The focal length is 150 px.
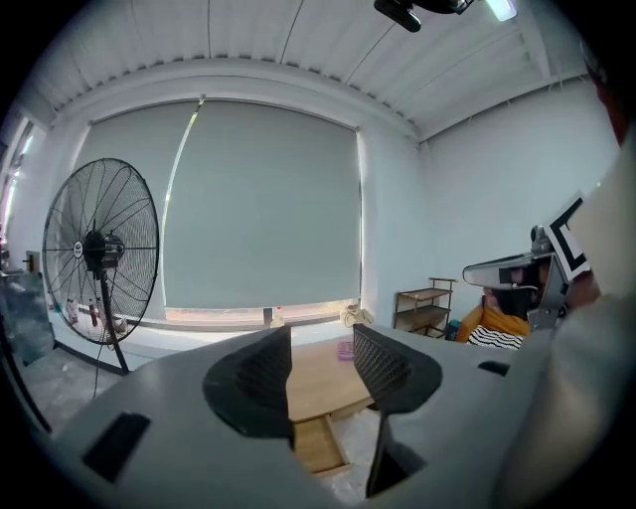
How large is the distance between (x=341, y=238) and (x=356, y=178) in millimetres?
700

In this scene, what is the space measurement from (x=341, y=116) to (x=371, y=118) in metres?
0.369

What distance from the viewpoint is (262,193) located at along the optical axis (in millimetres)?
1140

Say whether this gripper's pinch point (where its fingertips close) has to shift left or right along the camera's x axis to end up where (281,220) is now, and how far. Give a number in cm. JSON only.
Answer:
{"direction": "left", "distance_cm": 32.1}

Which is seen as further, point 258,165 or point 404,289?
point 404,289

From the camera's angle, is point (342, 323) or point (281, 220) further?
point (342, 323)

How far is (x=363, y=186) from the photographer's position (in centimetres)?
151.9

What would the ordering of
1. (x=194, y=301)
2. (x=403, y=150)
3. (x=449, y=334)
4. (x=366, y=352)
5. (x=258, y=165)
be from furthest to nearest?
(x=403, y=150)
(x=449, y=334)
(x=258, y=165)
(x=194, y=301)
(x=366, y=352)

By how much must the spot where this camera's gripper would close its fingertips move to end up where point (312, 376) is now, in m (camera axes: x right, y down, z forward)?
(-0.045, 0.569, 0.521)

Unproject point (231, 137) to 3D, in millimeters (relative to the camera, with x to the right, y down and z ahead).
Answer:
(-783, -1016, 1021)

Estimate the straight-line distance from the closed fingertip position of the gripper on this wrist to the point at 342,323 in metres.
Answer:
1.441

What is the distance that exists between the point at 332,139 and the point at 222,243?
1.502 meters

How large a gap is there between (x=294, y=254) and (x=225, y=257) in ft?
1.796

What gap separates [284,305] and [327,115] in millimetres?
2051

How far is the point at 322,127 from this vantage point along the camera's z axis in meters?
1.367

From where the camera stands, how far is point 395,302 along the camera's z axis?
55.53 inches

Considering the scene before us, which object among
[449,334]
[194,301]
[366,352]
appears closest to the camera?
[366,352]

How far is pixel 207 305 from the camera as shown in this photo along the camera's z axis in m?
0.956

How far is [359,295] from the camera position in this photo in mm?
1486

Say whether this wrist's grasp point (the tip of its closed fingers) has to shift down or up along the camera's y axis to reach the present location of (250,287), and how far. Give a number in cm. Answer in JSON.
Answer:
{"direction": "down", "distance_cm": 22.1}

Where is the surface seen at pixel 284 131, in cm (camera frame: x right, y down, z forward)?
(-34.1, -117.3, 120.8)

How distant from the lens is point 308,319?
136.6cm

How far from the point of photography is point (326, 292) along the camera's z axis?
134.1 cm

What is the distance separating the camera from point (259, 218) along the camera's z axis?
1130 mm

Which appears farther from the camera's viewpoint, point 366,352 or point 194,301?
point 194,301

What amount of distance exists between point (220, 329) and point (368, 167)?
2.113 metres

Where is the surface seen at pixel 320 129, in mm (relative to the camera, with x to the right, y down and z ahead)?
(6, -1328, 1359)
